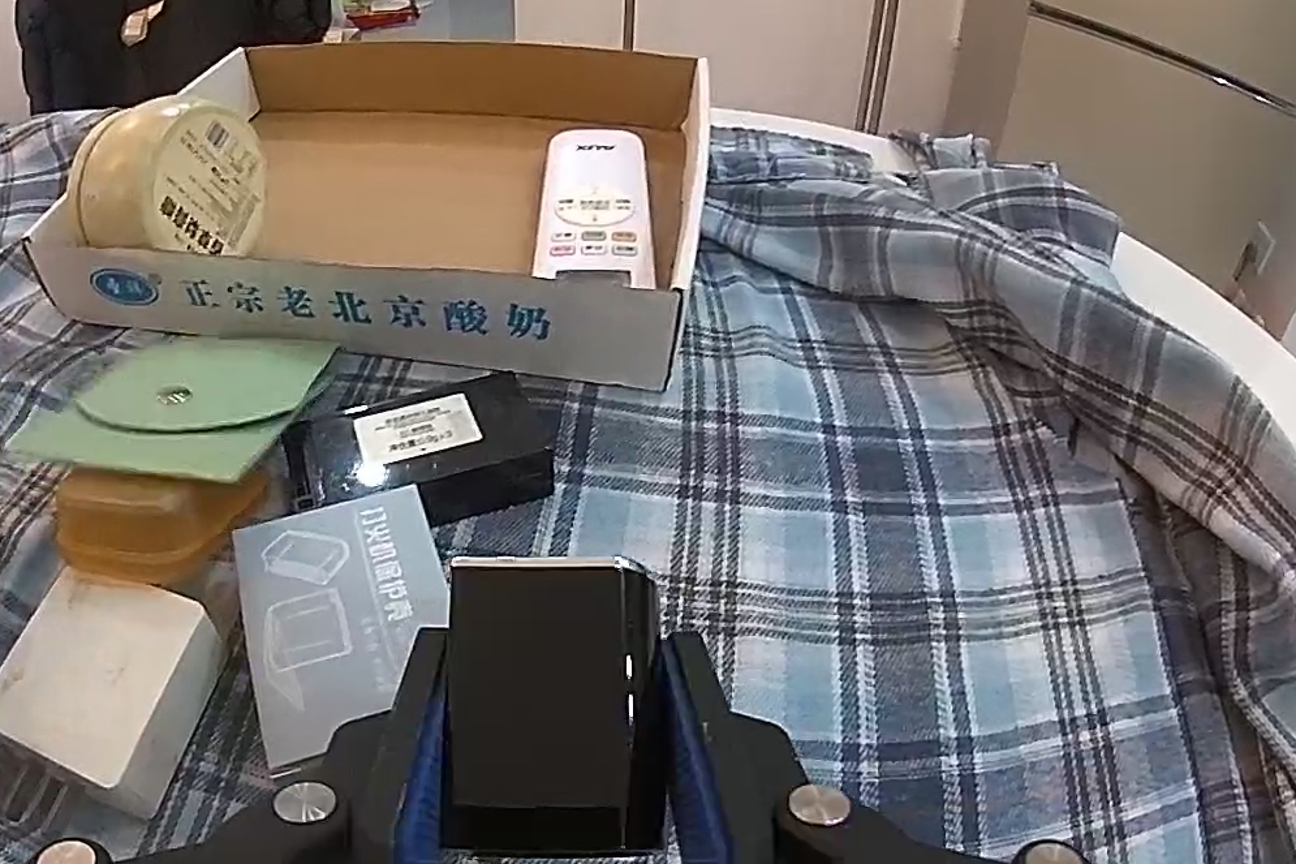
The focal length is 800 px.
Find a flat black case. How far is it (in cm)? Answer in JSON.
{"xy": [423, 445], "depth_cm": 20.5}
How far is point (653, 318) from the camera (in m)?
0.22
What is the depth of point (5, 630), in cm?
17.8
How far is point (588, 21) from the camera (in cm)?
153.4
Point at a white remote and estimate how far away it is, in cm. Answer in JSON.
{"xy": [599, 210], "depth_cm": 28.4}
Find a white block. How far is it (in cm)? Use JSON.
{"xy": [98, 686], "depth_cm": 14.8}
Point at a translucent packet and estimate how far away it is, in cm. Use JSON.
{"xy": [332, 620], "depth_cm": 16.4}
